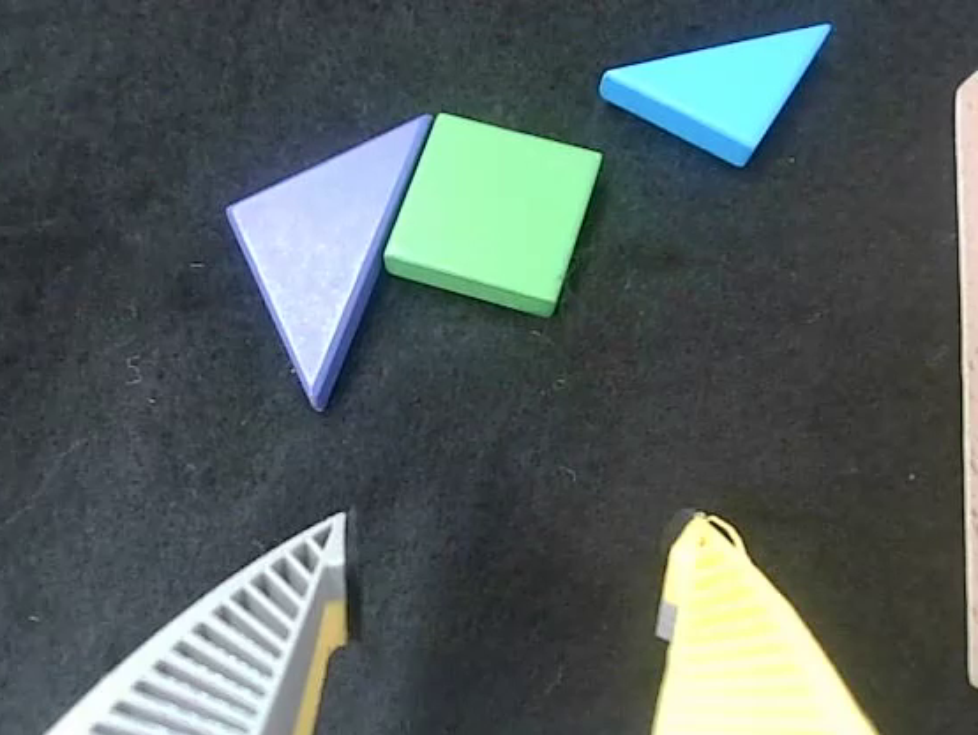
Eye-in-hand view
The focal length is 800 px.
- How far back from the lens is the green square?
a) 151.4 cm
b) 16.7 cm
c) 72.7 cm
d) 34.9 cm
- b
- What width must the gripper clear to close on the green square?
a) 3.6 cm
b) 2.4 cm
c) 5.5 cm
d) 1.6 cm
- a
